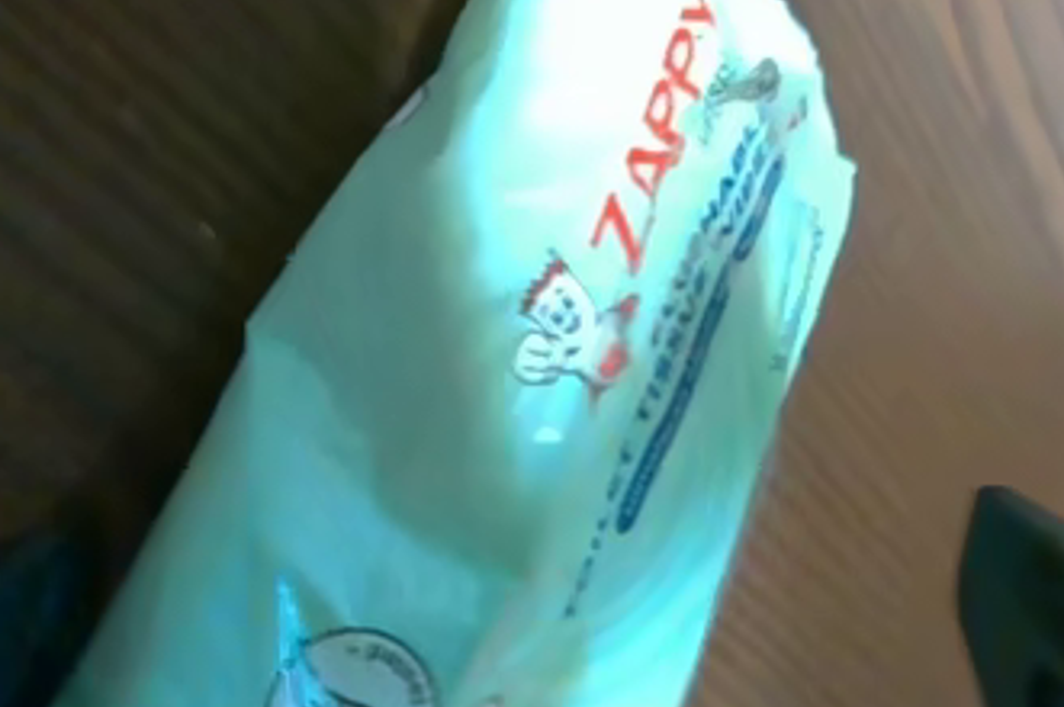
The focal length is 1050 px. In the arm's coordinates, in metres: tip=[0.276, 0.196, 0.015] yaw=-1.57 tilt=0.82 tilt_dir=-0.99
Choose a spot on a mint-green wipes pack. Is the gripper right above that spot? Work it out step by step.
Mint-green wipes pack: at (564, 351)
Spot straight below the gripper: (486, 600)
Gap right in the image ≈ 0.009 m
Gap up in the image ≈ 0.022 m
Image right, in the arm's axes = (cos(yaw), sin(yaw)) = (cos(-1.57), sin(-1.57)) = (0.001, -1.000)
Image up, in the arm's axes = (-sin(yaw), cos(yaw)) = (1.000, 0.001)
Move = gap right · image right + gap up · image up = 0.009 · (0.001, -1.000) + 0.022 · (1.000, 0.001) = (0.022, -0.009) m
New position = tip + move = (0.276, 0.196) + (0.022, -0.009) = (0.298, 0.187) m
Length of the move = √(0.022² + (-0.009)²) = 0.024 m
Lined up (within 0.02 m)? 0.024 ≥ 0.02, so no
